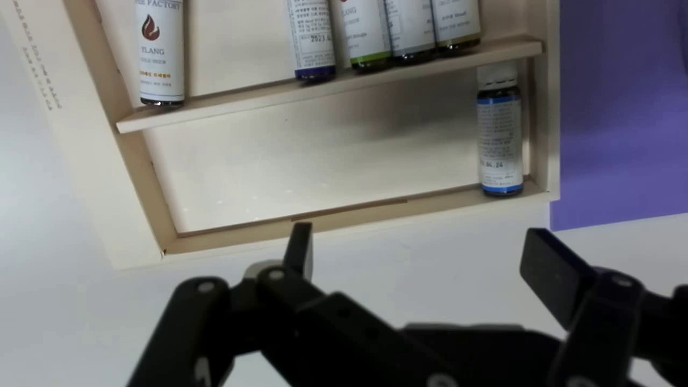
Work out how much farther the spot at 364,293 lies from the camera than the spot at 435,355 does. Answer in centimetres. Return JSON.
=> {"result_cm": 21.9}
Could you tell me how far apart the spot at 435,355 and the spot at 123,191 really are, in centimetres? Return JSON.
=> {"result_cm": 23.2}
Depth estimate for the spot at 223,28, please. Answer in centimetres. Return JSON.
=> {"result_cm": 23.2}
how far between the spot at 39,163 and the spot at 364,293
Answer in centimetres. Return JSON.
=> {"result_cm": 23.9}
Give an estimate of the distance between the spot at 223,28 and the spot at 77,170. Answer in centimetres. Return JSON.
=> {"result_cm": 12.4}
